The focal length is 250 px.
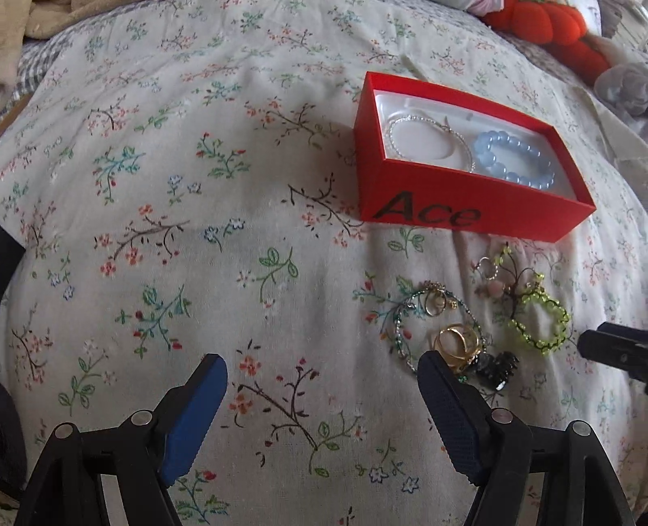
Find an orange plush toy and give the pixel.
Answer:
(554, 28)

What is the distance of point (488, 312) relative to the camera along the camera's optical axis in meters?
0.174

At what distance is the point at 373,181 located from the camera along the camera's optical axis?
0.157 m

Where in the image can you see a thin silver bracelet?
[429,141]

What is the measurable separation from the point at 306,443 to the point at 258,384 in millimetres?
37

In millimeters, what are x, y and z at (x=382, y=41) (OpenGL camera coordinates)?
(79, 317, -311)

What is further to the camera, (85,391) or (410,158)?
(410,158)

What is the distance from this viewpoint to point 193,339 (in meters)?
0.138

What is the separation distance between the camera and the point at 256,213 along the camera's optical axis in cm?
17.1

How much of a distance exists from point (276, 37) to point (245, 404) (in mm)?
411

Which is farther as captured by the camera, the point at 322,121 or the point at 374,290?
the point at 322,121

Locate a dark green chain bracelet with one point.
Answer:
[404, 323]

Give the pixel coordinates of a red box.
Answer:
[466, 211]

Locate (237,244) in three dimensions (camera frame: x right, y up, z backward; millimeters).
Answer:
(-49, 16, -161)

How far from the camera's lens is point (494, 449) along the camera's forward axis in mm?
58

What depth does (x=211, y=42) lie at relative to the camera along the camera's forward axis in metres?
0.289

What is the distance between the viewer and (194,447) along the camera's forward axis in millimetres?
76

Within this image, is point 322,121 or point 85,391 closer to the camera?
point 85,391

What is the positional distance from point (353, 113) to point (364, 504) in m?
0.271

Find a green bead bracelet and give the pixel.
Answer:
[541, 323]

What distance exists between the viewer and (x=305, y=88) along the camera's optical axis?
23.5cm

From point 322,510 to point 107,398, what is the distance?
122 millimetres

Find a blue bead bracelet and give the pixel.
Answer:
(512,159)
